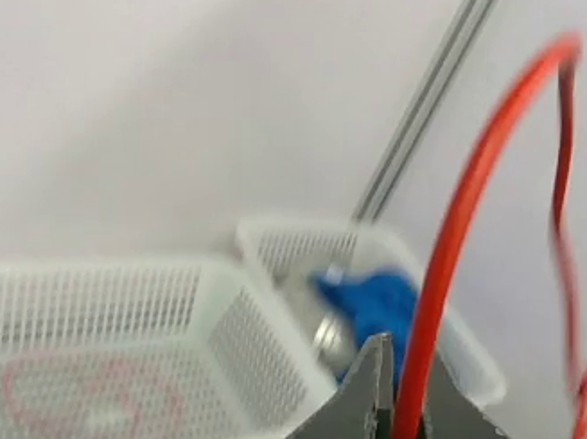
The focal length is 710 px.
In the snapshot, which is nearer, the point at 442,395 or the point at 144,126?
the point at 442,395

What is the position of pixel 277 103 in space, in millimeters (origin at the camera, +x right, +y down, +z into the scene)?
(-16, -136, 847)

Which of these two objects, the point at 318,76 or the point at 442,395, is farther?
the point at 318,76

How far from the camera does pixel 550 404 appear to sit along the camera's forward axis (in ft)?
2.786

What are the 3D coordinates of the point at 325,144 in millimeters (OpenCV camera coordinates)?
(45, -98, 935)

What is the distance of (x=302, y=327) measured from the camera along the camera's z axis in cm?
88.3

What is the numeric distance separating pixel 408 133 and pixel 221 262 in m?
0.322

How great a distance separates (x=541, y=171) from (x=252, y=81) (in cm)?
36.7

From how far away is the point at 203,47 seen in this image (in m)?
0.747

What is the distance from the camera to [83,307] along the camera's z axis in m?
0.790

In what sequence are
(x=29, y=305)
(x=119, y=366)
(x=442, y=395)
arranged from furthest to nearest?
(x=119, y=366)
(x=29, y=305)
(x=442, y=395)

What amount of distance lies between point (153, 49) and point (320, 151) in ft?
0.948

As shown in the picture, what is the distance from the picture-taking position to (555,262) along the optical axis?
33.12 inches

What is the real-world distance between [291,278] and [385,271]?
135 mm

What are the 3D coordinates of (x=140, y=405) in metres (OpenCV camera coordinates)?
(-0.163, 0.203, 0.787)

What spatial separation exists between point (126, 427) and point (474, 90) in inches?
23.42

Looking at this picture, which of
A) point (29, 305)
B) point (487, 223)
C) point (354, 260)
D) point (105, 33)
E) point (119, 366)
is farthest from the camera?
point (354, 260)

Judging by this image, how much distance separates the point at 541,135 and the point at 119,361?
1.871ft

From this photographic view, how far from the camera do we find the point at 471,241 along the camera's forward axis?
37.08 inches

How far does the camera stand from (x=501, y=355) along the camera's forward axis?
90.6cm

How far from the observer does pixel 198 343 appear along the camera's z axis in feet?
2.880

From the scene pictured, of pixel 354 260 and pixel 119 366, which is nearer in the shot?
pixel 119 366

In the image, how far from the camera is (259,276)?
0.882m
